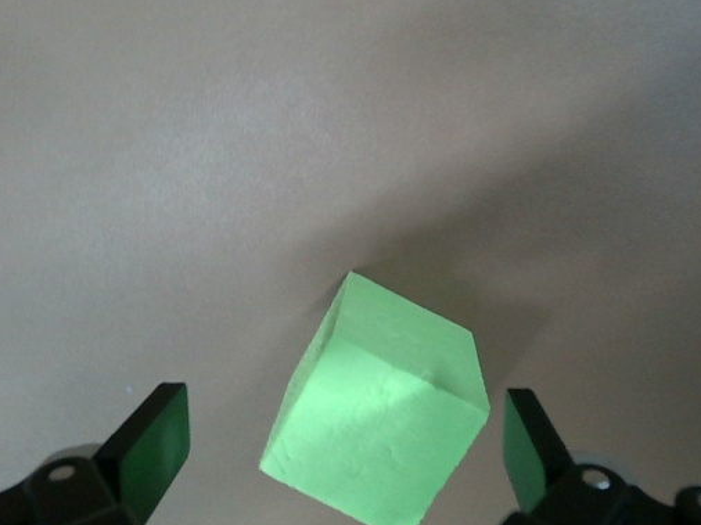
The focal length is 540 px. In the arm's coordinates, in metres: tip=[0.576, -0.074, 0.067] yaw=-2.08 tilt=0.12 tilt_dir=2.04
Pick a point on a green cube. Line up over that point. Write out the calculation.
Green cube: at (373, 421)
Spot straight below the gripper: (352, 391)
Gap right in the image ≈ 0.006 m
Gap up in the image ≈ -0.011 m
Image right, in the arm's axes = (cos(yaw), sin(yaw)) = (cos(-2.08), sin(-2.08)) = (-0.487, -0.873)
Image up, in the arm's axes = (-sin(yaw), cos(yaw)) = (0.873, -0.487)
Move = gap right * image right + gap up * image up = 0.006 * (-0.487, -0.873) + (-0.011) * (0.873, -0.487) = (-0.013, 0.000) m
Goal = tip + move = (0.576, -0.074) + (-0.013, 0.000) = (0.563, -0.074) m
Distance to move = sqrt((-0.013)^2 + 0.000^2) = 0.013 m
Lined up before the move (within 0.02 m)? 0.013 < 0.02, so yes
